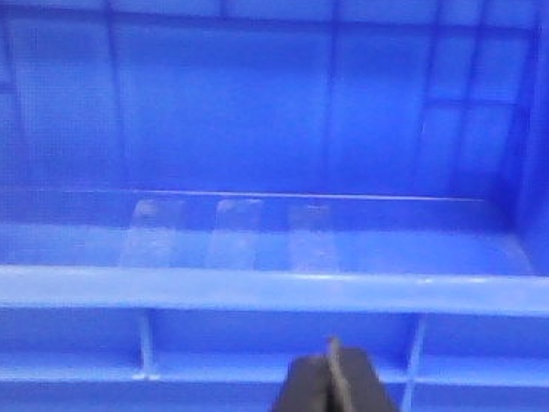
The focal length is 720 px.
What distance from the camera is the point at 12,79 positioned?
45.5 cm

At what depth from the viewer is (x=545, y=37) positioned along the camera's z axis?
1.389 feet

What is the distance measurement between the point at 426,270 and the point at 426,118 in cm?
10.2

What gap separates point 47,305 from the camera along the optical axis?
0.165 meters

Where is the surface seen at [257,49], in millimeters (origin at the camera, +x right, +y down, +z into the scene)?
(-10, -96, 440)

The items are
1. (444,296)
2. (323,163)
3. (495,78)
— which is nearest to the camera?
(444,296)

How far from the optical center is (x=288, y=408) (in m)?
0.094

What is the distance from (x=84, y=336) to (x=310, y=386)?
0.305ft

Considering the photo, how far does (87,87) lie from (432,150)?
22.4 cm

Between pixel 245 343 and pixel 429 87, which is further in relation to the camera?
pixel 429 87

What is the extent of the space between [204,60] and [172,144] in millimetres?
62

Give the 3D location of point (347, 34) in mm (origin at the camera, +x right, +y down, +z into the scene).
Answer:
(44, -104, 434)

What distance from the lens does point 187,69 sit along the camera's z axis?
448 millimetres

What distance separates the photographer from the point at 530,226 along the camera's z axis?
0.434 meters

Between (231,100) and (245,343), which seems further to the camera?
(231,100)

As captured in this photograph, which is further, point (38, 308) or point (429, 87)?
point (429, 87)

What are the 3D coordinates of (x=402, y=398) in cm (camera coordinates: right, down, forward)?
(3.3, 5.0, 18.4)

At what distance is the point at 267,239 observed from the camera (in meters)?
0.450

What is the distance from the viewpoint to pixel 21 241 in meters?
0.447

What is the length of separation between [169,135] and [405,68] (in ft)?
0.516

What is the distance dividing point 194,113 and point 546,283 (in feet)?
1.068

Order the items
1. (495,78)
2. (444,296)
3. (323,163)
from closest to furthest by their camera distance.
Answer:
1. (444,296)
2. (495,78)
3. (323,163)

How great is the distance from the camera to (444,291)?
0.167 metres
